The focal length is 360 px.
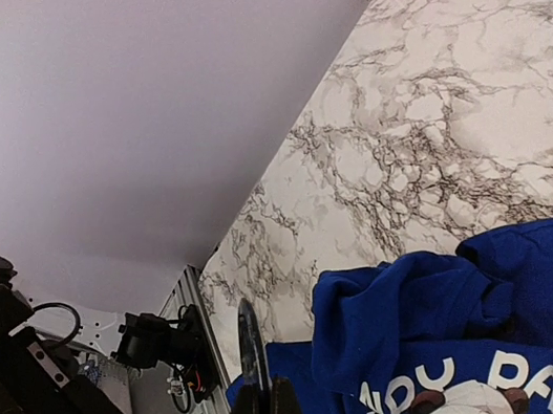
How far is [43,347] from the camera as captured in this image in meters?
0.19

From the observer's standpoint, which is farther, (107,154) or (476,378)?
(107,154)

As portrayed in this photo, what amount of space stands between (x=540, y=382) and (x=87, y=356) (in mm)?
963

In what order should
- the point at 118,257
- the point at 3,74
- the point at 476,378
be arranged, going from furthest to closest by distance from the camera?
1. the point at 118,257
2. the point at 3,74
3. the point at 476,378

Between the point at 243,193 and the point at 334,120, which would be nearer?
the point at 334,120

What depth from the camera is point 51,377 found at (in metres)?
0.18

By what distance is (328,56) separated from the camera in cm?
67.7

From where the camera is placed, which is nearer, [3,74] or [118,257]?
[3,74]

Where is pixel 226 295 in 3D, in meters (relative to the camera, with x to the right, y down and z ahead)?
(-0.084, 0.149, 0.596)

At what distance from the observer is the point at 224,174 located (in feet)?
2.34

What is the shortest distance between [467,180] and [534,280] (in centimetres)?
12.4

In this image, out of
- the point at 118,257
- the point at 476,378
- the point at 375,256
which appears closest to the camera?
the point at 476,378

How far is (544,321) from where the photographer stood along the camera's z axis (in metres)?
0.21

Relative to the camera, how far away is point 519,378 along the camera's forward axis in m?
0.18

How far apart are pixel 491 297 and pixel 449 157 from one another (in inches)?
6.73

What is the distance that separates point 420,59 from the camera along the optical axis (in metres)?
0.43

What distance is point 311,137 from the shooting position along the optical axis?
0.58m

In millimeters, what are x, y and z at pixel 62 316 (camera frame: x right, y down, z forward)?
(-313, 160, 451)

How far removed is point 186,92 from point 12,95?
32.1 centimetres

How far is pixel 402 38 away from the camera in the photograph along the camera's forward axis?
1.568 feet

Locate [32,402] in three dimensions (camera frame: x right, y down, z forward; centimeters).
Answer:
(-14.9, 12.1, 16.4)

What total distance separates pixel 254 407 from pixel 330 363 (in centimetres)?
15.9

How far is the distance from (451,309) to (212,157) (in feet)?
1.79
